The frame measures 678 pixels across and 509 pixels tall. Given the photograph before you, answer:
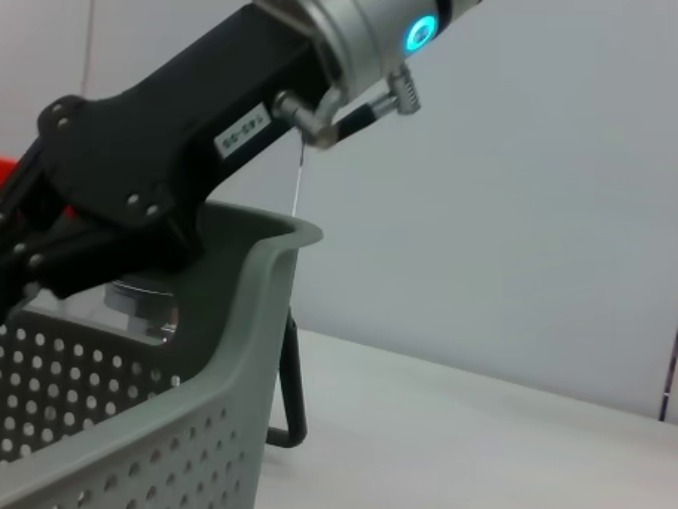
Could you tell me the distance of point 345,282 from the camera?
0.947m

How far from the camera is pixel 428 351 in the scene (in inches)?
36.46

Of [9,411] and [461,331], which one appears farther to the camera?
[461,331]

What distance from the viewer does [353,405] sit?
74.0 cm

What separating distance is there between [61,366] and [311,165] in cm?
57.7

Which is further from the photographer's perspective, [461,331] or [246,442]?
[461,331]

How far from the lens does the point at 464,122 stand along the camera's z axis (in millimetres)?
885

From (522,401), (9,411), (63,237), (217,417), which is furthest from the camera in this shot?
(522,401)

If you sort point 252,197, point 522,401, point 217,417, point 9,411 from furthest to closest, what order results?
point 252,197
point 522,401
point 9,411
point 217,417

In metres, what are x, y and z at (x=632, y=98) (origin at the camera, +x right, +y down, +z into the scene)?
(0.265, -0.141, 0.832)

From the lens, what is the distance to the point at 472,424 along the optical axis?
738 millimetres

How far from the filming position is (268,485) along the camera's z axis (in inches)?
22.23

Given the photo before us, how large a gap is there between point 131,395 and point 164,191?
116mm

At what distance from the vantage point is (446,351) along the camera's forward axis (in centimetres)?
92.0

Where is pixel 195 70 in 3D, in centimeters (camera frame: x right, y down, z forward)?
(-5.2, -6.7, 32.6)

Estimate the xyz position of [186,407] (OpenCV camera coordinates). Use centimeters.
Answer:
(-3.9, 3.9, 23.1)

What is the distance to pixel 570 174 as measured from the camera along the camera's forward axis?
859mm

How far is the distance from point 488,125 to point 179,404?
69.1 centimetres

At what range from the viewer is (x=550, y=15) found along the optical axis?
2.775 feet

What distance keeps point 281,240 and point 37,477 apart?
12.2 cm

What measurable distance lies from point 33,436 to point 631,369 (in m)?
0.617

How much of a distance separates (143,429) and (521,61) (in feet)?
2.354
